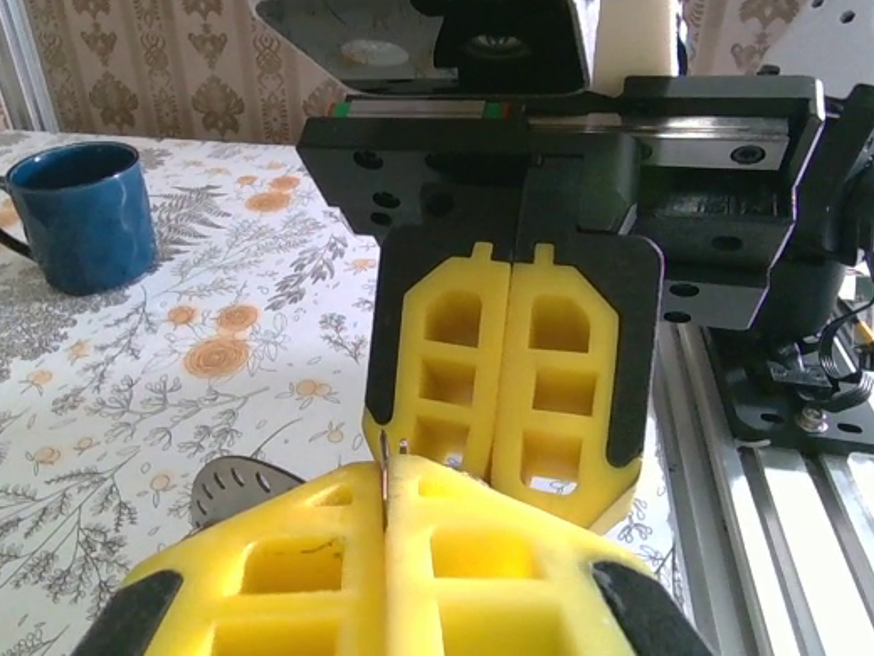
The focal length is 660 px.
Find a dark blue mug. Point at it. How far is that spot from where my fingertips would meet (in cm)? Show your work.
Where the fingertips would meet: at (386, 493), depth: about 9.4 cm
Dark blue mug: at (78, 194), depth: about 42.1 cm
Ahead = object depth - fingertip depth = 42.1 - 9.4 = 32.7 cm
Right of the fingertips: about -19.3 cm
Down from the fingertips: about -7.2 cm
Distance = sqrt(ahead^2 + right^2 + down^2) = sqrt(32.7^2 + (-19.3)^2 + (-7.2)^2) = 38.6 cm
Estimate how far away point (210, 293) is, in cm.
46.5
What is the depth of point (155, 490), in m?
0.317
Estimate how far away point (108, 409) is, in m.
0.367
